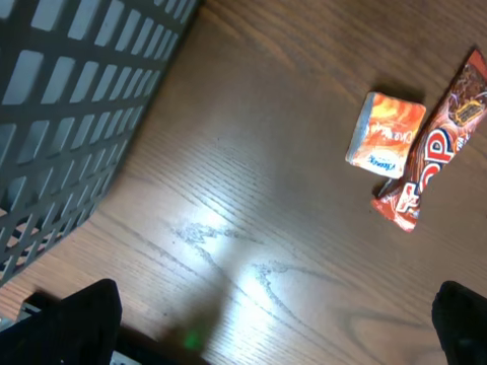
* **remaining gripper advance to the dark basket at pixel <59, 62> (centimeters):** 10.4
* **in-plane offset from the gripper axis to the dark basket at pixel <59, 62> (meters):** left 0.108, up 0.054
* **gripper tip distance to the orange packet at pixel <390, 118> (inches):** 10.1
